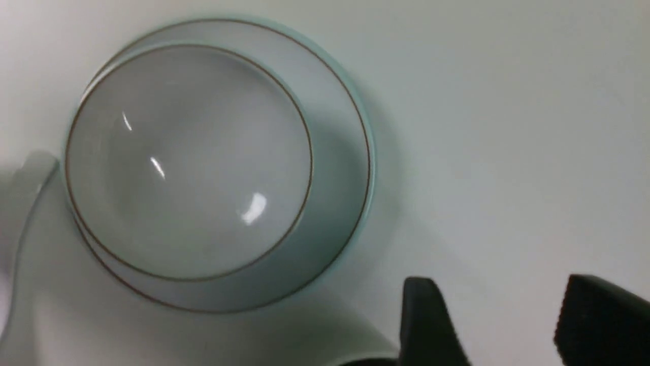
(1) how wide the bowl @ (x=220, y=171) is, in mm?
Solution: Maybe 168 millimetres.
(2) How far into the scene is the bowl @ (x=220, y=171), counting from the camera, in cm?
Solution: Close to 27.6 centimetres.
